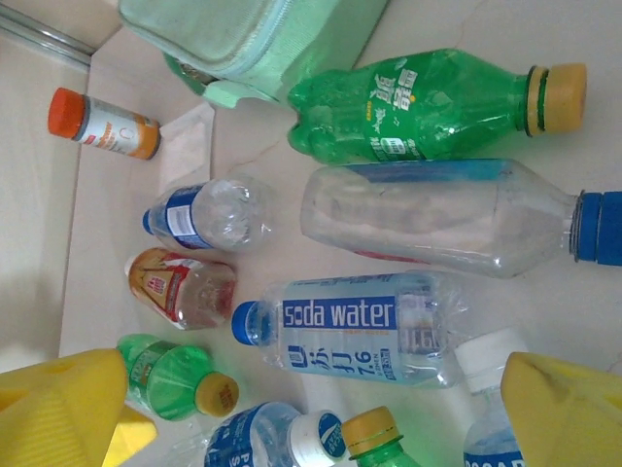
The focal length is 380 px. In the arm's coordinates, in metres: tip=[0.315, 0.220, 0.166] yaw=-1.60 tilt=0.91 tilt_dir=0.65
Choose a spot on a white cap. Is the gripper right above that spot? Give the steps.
White cap: at (482, 355)
Where the gripper would land: (454, 344)
Gap right in the picture ≈ 0.010 m
Gap up in the picture ≈ -0.005 m
Picture right, in the arm's axes = (cos(yaw), sin(yaw)) = (cos(-1.60), sin(-1.60)) = (-0.029, -1.000)
Picture up, in the arm's axes = (-sin(yaw), cos(yaw)) = (1.000, -0.029)
Move = gap right · picture right + gap up · picture up = 0.010 · (-0.029, -1.000) + (-0.005) · (1.000, -0.029) = (-0.005, -0.010) m
Target = tip + move = (0.315, 0.220) + (-0.005, -0.010) = (0.310, 0.210) m
Distance to move = √((-0.005)² + (-0.010)²) = 0.011 m
Lined up (within 0.02 m)? 0.011 < 0.02, so yes
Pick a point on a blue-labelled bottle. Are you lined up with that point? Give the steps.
Blue-labelled bottle: at (374, 328)
Where the gripper would land: (454, 344)
Gap right in the picture ≈ -0.036 m
Gap up in the picture ≈ 0.006 m
Picture right, in the arm's axes = (cos(yaw), sin(yaw)) = (cos(-1.60), sin(-1.60)) = (-0.029, -1.000)
Picture up, in the arm's axes = (-sin(yaw), cos(yaw)) = (1.000, -0.029)
Move = gap right · picture right + gap up · picture up = -0.036 · (-0.029, -1.000) + 0.006 · (1.000, -0.029) = (0.007, 0.036) m
Target = tip + move = (0.315, 0.220) + (0.007, 0.036) = (0.322, 0.256) m
Distance to move = √(0.007² + 0.036²) = 0.037 m
Lined up (within 0.02 m)? 0.037 ≥ 0.02, so no
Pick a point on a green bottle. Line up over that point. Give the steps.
Green bottle: at (372, 437)
Where the gripper would land: (454, 344)
Gap right in the picture ≈ -0.048 m
Gap up in the picture ≈ -0.049 m
Picture right, in the arm's axes = (cos(yaw), sin(yaw)) = (cos(-1.60), sin(-1.60)) = (-0.029, -1.000)
Picture up, in the arm's axes = (-sin(yaw), cos(yaw)) = (1.000, -0.029)
Move = gap right · picture right + gap up · picture up = -0.048 · (-0.029, -1.000) + (-0.049) · (1.000, -0.029) = (-0.048, 0.049) m
Target = tip + move = (0.315, 0.220) + (-0.048, 0.049) = (0.267, 0.269) m
Distance to move = √((-0.048)² + 0.049²) = 0.069 m
Lined up to begin with (within 0.02 m)? 0.069 ≥ 0.02, so no
